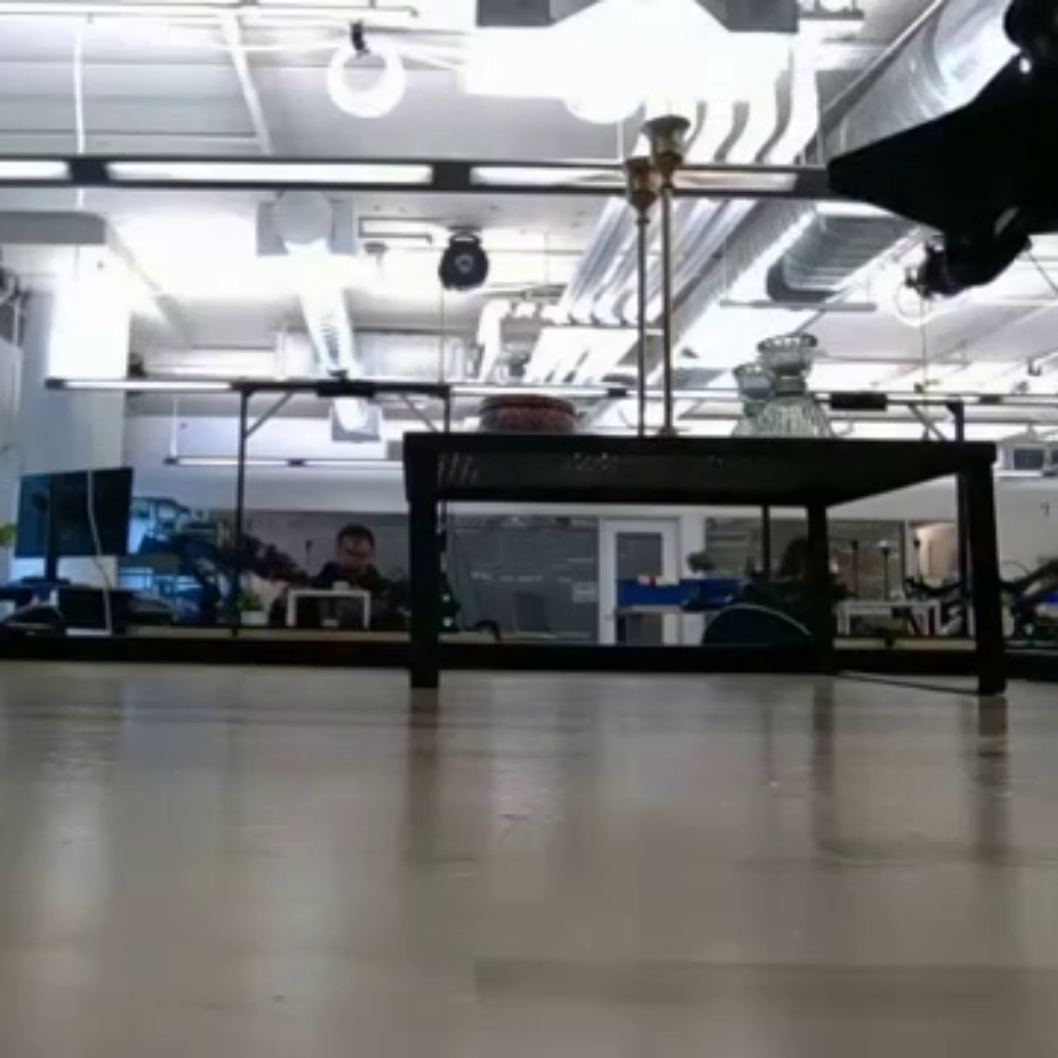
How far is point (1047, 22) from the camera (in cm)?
42.0
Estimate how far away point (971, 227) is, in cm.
43.6
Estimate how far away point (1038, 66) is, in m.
0.44
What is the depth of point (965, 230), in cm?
44.0
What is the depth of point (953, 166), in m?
0.41
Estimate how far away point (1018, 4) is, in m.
0.44
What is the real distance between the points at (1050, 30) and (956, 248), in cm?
10.9
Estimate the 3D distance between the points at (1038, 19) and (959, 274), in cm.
11.6
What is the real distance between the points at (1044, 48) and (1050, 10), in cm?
1.9
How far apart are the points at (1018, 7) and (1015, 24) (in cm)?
0.9
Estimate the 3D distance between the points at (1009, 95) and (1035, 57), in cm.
7.2
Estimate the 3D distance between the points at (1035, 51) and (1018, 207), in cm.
7.0
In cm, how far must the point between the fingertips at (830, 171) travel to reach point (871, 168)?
1.8
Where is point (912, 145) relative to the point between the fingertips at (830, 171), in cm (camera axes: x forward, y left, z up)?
-2.1, -2.7, 0.4
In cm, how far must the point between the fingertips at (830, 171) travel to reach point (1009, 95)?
7.2
